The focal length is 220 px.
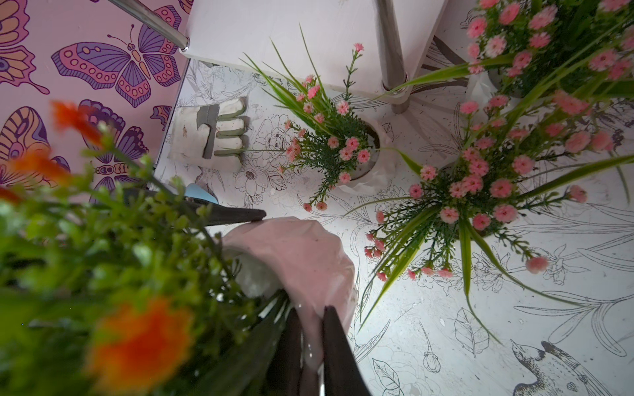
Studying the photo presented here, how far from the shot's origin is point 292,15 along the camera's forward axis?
354mm

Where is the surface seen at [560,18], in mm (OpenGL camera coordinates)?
(164, 108, -146)

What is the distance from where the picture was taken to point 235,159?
454mm

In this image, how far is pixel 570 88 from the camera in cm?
14.0

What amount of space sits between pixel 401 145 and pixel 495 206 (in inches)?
7.54

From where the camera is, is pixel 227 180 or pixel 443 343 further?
pixel 227 180

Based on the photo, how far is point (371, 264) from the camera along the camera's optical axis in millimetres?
321

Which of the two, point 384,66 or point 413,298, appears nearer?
point 384,66

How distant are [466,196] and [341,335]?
5.27 inches

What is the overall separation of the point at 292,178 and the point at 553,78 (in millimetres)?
324

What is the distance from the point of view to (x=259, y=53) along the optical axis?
0.380 metres

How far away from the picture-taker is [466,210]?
156 millimetres

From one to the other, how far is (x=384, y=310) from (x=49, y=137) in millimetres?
758

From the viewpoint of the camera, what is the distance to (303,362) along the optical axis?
0.256 feet

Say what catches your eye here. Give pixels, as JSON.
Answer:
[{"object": "white pot", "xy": [295, 253]}]

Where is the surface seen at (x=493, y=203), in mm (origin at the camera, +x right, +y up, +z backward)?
(116, -5, -142)

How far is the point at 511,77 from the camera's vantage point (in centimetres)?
15.7

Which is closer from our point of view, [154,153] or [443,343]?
[443,343]
